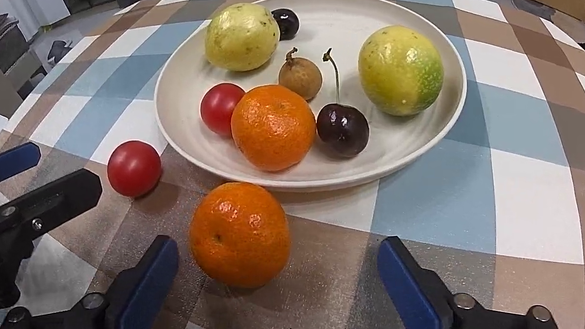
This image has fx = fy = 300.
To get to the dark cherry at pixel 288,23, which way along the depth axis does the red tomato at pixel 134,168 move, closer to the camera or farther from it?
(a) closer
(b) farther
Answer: (b)
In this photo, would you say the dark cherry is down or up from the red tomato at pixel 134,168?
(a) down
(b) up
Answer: (b)
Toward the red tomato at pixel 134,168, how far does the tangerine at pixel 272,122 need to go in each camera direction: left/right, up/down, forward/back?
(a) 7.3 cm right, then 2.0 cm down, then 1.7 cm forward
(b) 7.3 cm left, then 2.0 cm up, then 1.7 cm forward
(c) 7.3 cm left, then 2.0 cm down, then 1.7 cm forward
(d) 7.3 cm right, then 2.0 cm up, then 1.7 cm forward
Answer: (c)
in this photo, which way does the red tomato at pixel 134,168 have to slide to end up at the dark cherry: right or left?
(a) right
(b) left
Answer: (a)
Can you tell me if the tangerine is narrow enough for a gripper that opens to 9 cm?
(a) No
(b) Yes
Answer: (b)
